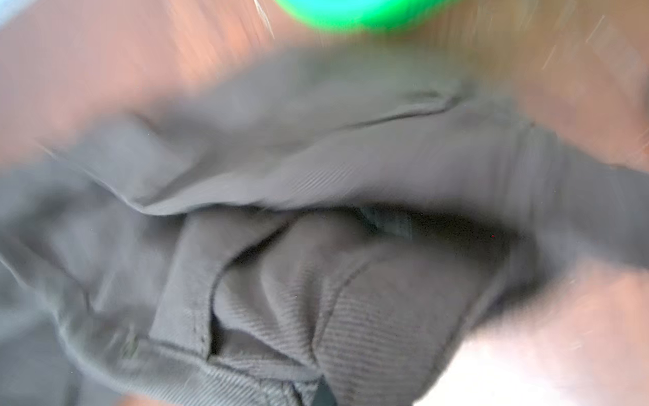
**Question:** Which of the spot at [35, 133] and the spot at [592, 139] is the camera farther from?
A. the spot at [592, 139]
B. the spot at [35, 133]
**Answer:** B

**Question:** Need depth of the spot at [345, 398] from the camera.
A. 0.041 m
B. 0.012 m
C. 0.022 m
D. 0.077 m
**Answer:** D

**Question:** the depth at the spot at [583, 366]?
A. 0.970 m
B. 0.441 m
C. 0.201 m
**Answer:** C

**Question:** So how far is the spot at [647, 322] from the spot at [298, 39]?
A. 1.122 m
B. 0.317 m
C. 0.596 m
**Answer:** B

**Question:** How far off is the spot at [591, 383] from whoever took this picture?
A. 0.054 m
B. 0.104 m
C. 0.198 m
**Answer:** C

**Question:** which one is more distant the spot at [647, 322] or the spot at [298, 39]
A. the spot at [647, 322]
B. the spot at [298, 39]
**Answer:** B

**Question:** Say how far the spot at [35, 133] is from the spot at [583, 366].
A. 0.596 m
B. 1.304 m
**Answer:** A

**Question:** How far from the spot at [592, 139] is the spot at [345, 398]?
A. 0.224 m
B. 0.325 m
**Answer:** A

